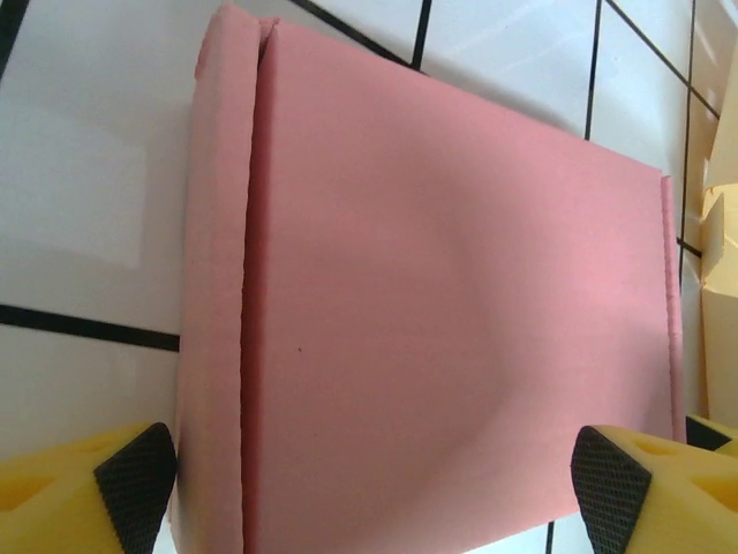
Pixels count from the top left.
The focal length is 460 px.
Question: Tell me how far into the scene the surface at 319,525 sits, measured from the camera.
Answer: About 8.2 cm.

Question: What's nearer the camera in this picture, the surface at 232,55 or the surface at 452,100?
Answer: The surface at 232,55 is nearer the lens.

Question: Need depth of the pink paper box located at 450,311 from the camera.
Answer: The camera is 10.1 cm from the pink paper box located at 450,311.

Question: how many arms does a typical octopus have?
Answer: eight

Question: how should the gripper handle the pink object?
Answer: Grip it gently by its edges so the thin, card-like material doesn't crease.

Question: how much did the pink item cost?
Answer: can't tell from the photo

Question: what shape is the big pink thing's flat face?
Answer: roughly rectangular

